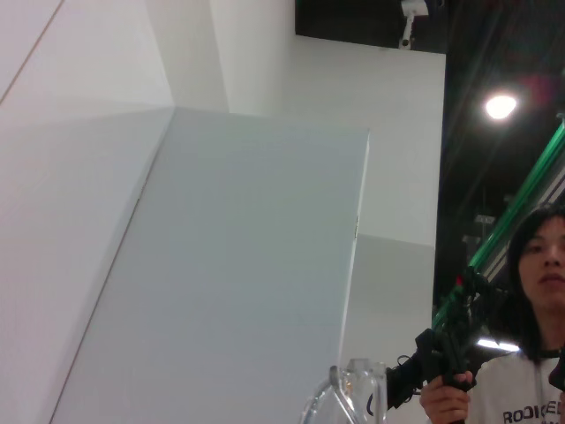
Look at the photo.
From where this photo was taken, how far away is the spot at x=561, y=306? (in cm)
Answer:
100.8 centimeters
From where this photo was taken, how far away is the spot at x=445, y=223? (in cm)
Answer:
472.7 centimeters
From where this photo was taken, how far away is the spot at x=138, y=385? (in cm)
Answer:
79.6 centimeters
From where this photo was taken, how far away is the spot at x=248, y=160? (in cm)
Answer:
100.8 centimeters
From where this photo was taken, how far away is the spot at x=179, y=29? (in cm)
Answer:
106.7 centimeters
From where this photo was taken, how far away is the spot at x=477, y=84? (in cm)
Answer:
378.8 centimeters
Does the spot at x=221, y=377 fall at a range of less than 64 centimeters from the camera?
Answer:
nope
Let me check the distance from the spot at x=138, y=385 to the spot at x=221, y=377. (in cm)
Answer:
12.2 centimeters
